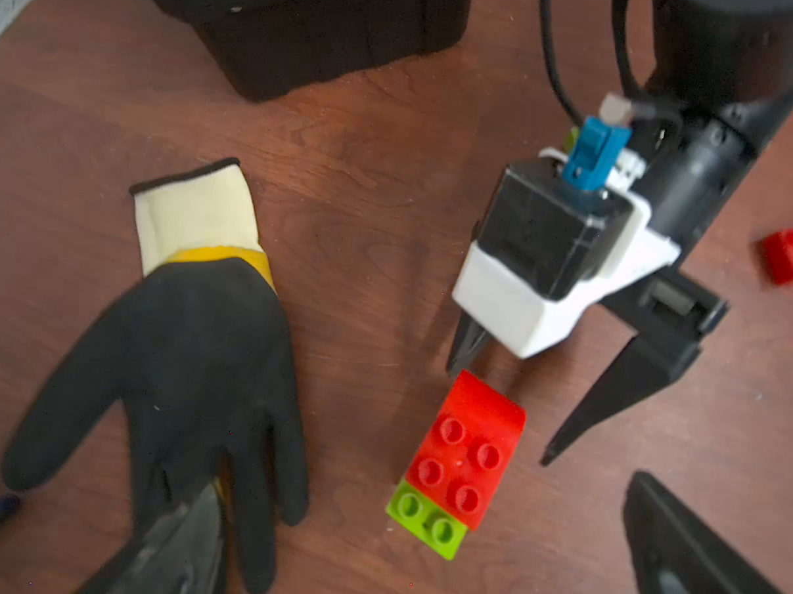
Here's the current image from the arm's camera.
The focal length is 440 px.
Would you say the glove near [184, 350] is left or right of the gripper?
left
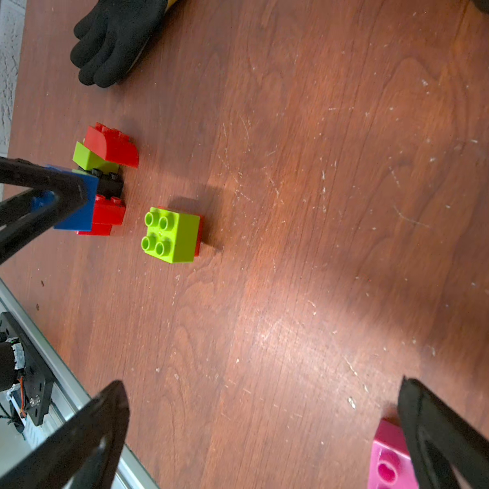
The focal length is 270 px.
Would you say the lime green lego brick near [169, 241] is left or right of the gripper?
left
